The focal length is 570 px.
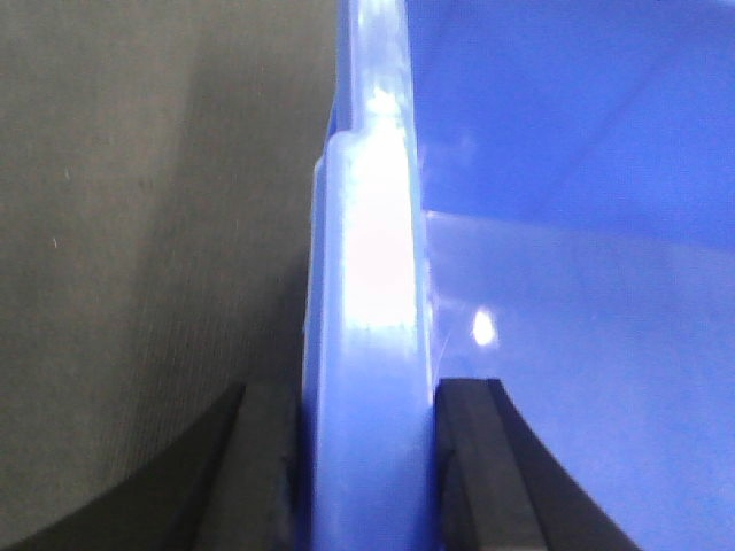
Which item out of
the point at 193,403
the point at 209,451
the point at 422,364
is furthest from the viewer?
the point at 193,403

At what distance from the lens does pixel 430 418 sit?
0.319 feet

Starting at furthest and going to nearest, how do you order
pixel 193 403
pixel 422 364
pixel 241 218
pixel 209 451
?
1. pixel 241 218
2. pixel 193 403
3. pixel 422 364
4. pixel 209 451

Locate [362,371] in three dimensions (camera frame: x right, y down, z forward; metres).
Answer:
(0.001, 0.021, 0.100)

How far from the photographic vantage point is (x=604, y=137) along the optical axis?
0.283 m

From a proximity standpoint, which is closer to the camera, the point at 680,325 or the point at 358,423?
the point at 358,423

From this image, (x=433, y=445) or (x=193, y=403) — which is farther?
(x=193, y=403)

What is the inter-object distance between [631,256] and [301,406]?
0.311 metres

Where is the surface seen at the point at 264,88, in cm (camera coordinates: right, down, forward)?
(-6.8, -12.3, 43.2)

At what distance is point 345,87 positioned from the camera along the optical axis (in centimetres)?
14.4

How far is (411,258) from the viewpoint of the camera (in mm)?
114

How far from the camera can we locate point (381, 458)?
9.4cm

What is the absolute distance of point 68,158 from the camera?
373mm

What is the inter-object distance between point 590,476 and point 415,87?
8.24 inches

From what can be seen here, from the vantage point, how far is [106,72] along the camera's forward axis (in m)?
0.414

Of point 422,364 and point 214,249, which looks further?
point 214,249

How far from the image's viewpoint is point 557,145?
11.42 inches

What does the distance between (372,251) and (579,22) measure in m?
0.163

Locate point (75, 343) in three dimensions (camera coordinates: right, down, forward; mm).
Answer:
(-155, 51, 319)

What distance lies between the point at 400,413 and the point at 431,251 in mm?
227

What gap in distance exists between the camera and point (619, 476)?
0.951 feet

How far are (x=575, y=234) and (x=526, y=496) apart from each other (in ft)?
0.983

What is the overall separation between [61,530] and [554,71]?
0.782 ft
